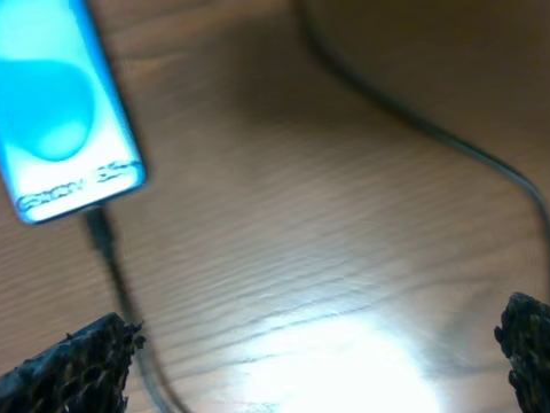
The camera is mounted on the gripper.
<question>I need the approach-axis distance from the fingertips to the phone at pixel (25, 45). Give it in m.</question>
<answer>0.139 m</answer>
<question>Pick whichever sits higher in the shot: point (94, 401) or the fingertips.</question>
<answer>The fingertips</answer>
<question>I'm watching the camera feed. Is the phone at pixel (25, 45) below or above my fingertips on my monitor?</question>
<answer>Above</answer>
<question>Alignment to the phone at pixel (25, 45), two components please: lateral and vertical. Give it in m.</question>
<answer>Left 0.148 m, then up 0.067 m</answer>
